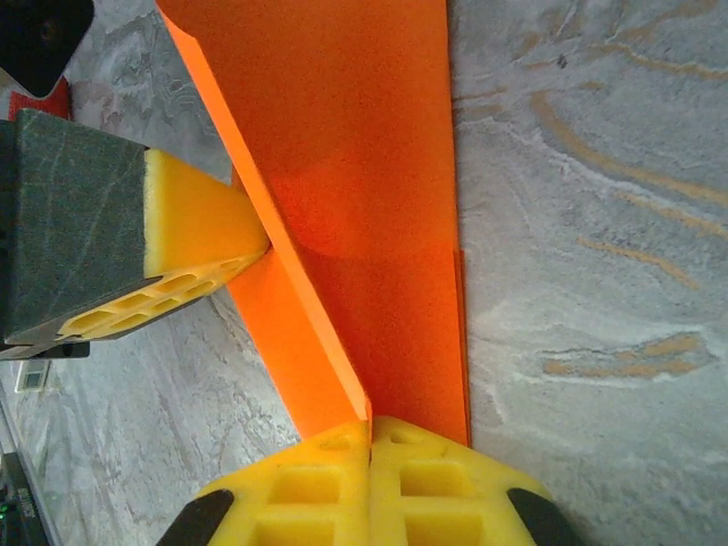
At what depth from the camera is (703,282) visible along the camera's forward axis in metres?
0.063

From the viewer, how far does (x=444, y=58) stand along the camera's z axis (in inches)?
3.79

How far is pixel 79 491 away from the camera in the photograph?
0.261m

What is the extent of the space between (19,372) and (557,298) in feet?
1.310

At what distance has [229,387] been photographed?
152 millimetres

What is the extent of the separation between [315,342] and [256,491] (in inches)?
2.16

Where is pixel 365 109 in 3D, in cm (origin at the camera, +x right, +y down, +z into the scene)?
(0.0, -3.6, 9.8)

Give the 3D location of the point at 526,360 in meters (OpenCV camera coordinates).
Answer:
(0.029, 0.016, 0.080)

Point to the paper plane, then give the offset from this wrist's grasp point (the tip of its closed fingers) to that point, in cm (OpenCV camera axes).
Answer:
(364, 171), offset (-0.1, -5.8, 0.3)

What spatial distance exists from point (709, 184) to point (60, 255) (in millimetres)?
132

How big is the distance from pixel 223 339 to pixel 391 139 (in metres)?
0.098

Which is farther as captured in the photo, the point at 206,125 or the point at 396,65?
the point at 206,125

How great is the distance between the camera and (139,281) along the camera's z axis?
110 millimetres

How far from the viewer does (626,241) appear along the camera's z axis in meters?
0.070

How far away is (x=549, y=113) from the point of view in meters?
0.081

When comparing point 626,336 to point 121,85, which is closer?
point 626,336

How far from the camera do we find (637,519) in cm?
6.6

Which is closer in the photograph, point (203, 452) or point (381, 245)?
point (381, 245)
